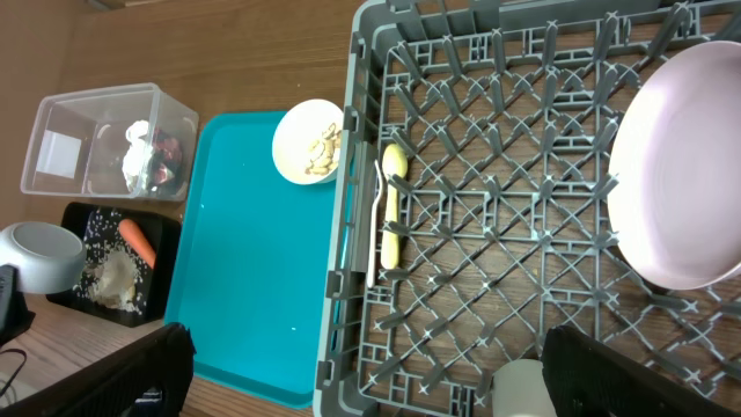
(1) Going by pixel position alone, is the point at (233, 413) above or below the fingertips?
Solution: The point at (233, 413) appears below the fingertips in the image.
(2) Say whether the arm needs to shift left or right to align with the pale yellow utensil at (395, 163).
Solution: Right for the pale yellow utensil at (395, 163).
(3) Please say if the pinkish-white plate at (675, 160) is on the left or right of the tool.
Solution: Right, I think.
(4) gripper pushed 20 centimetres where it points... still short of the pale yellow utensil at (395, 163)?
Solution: yes
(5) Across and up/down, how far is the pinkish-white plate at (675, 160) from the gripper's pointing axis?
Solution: In the gripper frame, pointing the fingers straight at the pinkish-white plate at (675, 160) calls for a shift of 25.3 centimetres to the right and 2.1 centimetres down.
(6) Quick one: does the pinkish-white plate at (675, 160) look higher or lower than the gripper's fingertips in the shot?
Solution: The pinkish-white plate at (675, 160) is higher in the shot.
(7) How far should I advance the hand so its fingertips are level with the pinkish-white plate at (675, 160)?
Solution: 22.5 centimetres along the approach axis.
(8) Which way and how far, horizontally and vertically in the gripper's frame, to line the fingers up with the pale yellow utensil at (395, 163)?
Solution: It's 3.2 centimetres to the right and 7.4 centimetres down.
